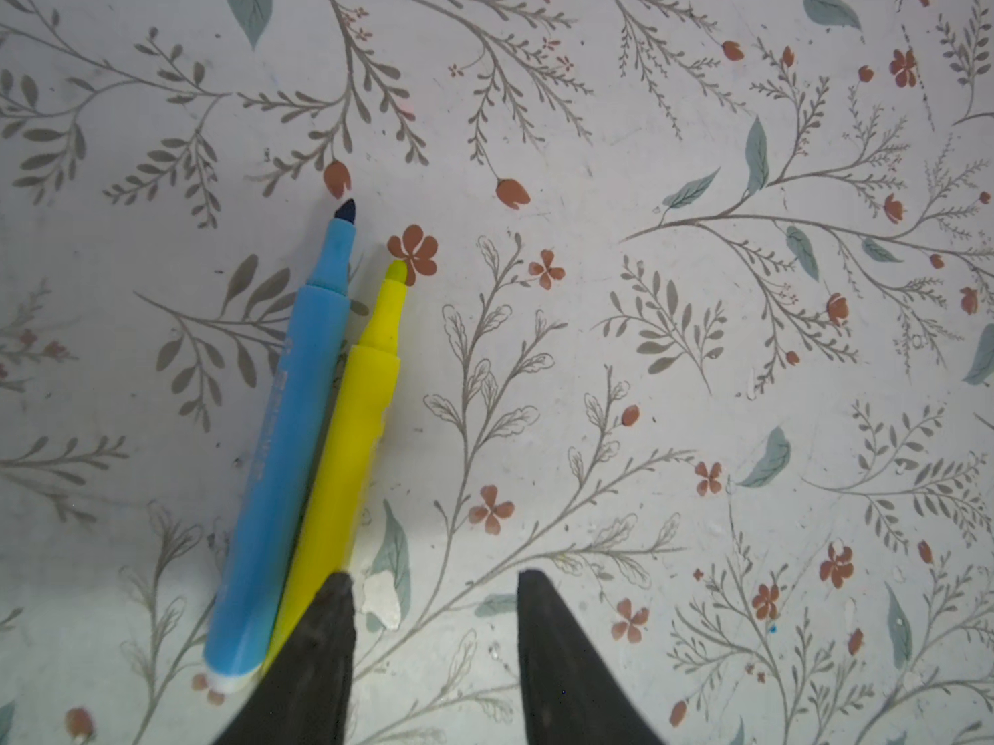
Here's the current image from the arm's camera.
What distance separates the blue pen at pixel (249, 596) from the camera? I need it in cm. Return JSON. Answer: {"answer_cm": 11}
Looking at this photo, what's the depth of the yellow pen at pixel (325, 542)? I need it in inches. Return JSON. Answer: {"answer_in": 5}
